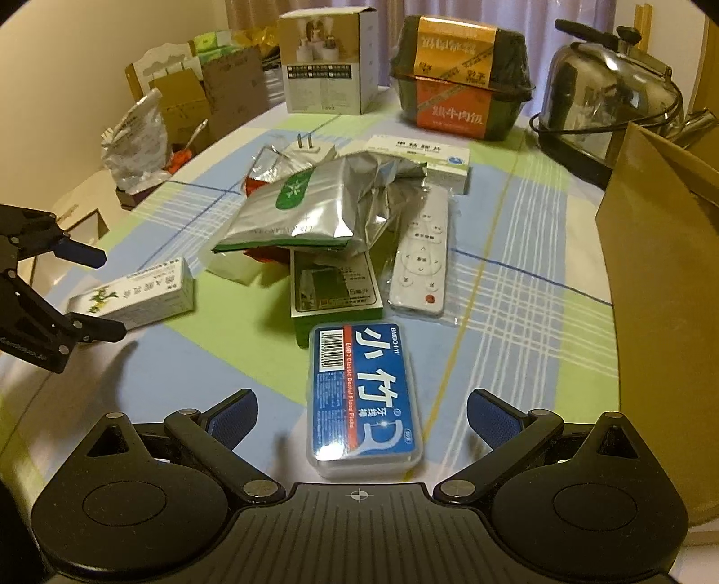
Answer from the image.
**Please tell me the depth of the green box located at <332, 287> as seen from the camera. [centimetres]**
21.0 cm

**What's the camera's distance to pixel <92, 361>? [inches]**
8.3 in

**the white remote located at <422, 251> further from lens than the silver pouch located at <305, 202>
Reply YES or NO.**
YES

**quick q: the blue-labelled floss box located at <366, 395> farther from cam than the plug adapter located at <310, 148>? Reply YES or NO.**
NO

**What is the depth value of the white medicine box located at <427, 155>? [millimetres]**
335 mm

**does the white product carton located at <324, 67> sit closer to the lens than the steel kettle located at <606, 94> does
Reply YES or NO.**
NO

